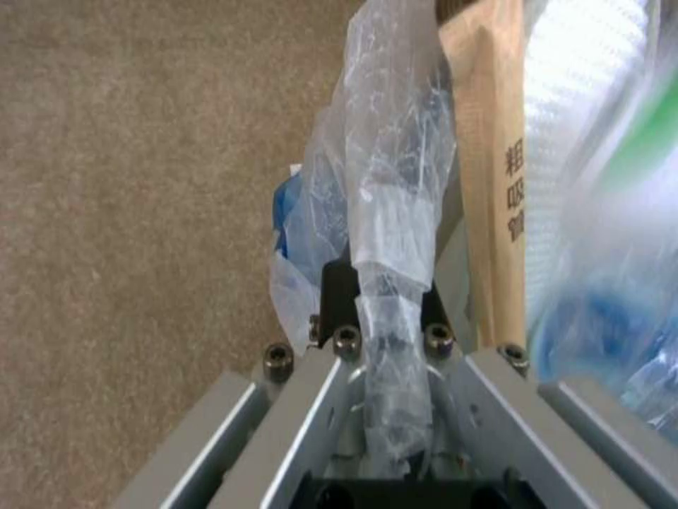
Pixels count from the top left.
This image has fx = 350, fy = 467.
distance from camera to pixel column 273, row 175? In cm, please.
42.0 cm from the camera.
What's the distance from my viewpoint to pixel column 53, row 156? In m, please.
The camera is 0.356 m from pixel column 53, row 156.
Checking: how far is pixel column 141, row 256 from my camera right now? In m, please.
Estimated at 0.356 m.
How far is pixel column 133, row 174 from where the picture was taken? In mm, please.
Pixel column 133, row 174 sits about 374 mm away.
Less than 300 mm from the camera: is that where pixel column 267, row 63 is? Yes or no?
no
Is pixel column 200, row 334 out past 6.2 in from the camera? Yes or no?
yes
